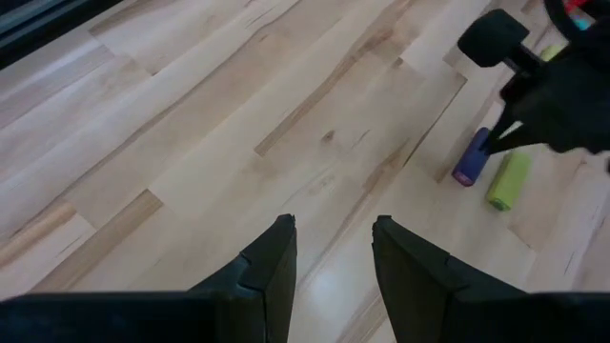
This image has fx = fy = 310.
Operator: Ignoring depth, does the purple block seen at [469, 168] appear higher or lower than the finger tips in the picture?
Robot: higher
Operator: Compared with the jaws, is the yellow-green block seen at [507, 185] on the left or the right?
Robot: right
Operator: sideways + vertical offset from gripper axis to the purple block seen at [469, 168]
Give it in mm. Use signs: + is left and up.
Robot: -169, -54
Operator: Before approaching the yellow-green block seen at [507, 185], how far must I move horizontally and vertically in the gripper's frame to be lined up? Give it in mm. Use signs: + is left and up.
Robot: -213, -73
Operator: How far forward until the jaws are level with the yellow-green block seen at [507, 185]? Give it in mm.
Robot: 223
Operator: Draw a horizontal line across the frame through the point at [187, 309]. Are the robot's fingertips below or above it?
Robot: above
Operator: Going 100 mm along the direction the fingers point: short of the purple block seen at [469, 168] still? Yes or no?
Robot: yes
